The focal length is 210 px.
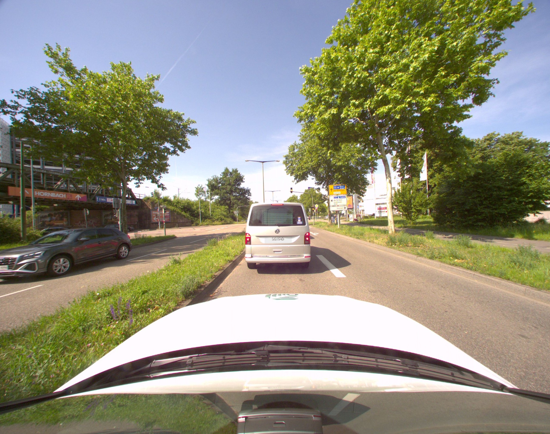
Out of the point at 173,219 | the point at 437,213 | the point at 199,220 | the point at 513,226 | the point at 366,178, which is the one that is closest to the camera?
the point at 513,226

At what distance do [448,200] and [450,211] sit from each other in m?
1.09

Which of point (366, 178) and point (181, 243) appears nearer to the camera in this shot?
point (181, 243)

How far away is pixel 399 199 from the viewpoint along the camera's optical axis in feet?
74.6

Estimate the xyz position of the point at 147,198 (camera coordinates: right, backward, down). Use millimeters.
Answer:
(-29023, -45496, -3763)

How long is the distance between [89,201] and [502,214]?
161ft

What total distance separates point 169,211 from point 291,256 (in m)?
48.7

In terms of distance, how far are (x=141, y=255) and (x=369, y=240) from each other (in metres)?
11.7

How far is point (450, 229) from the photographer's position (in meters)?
15.4

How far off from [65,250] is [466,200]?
21.1 metres

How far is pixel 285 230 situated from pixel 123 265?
638cm

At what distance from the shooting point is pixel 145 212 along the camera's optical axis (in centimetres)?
4465

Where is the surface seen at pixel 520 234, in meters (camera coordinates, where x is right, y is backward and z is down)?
(13.08, -11.12, 0.98)

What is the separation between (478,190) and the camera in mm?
13635

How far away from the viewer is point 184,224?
160ft

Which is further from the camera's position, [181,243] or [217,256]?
[181,243]

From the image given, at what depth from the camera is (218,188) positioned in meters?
79.3

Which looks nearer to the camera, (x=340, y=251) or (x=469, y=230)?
(x=340, y=251)

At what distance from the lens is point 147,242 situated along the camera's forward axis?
15.1 m

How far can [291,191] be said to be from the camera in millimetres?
31762

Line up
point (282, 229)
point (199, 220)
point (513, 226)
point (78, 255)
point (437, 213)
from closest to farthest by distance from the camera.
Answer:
point (282, 229) < point (78, 255) < point (513, 226) < point (437, 213) < point (199, 220)

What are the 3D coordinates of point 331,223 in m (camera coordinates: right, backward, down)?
(7.02, -27.17, 0.97)

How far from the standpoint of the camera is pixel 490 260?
5457mm
